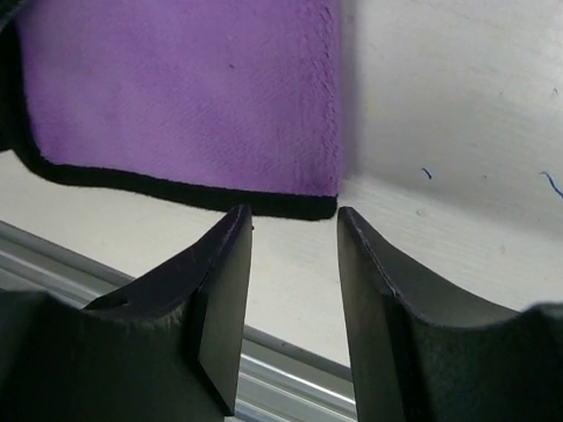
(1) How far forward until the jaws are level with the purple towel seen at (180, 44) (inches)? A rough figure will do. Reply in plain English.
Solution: The forward offset of the purple towel seen at (180, 44) from the gripper's fingertips along the gripper's axis is 2 inches.
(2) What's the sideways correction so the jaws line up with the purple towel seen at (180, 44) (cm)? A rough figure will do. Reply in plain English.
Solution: The lateral shift required before the jaws line up with the purple towel seen at (180, 44) is 4 centimetres to the left.
